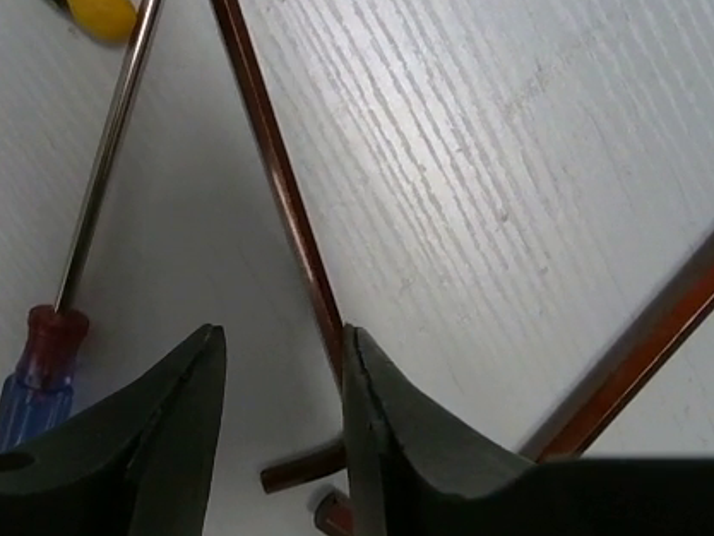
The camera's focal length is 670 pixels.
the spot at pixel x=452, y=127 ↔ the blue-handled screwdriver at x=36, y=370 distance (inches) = 4.8
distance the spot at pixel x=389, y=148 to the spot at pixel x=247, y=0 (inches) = 1.9
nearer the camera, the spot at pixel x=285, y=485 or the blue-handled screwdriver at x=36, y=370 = blue-handled screwdriver at x=36, y=370
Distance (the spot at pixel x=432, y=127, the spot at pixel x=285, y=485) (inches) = 4.1
